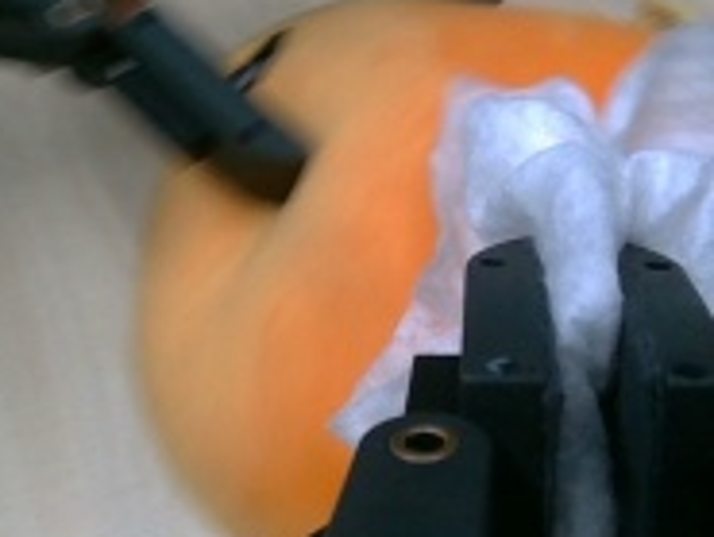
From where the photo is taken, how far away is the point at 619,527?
0.081m

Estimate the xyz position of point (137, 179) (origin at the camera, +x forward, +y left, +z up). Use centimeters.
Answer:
(28.7, 7.0, 2.9)

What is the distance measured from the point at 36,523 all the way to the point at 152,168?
12.0 cm

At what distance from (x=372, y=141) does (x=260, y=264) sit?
2.8 cm

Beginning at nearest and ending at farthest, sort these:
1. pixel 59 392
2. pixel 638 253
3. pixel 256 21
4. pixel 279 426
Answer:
pixel 638 253 < pixel 279 426 < pixel 59 392 < pixel 256 21

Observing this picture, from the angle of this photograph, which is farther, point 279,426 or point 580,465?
point 279,426

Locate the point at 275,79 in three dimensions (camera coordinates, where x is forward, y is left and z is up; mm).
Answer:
(170, 15, 38)

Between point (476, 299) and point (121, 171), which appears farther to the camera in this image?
point (121, 171)

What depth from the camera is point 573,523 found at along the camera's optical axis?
0.274 feet

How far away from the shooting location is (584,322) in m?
0.087

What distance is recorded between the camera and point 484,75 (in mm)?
140

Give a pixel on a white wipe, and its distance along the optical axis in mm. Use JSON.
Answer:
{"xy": [631, 222], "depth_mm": 104}

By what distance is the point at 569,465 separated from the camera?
8.5cm

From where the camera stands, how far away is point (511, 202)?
0.102 meters

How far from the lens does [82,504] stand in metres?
0.215

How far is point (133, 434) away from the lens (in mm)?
224

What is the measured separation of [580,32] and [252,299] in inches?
2.90

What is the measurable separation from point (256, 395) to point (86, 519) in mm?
113
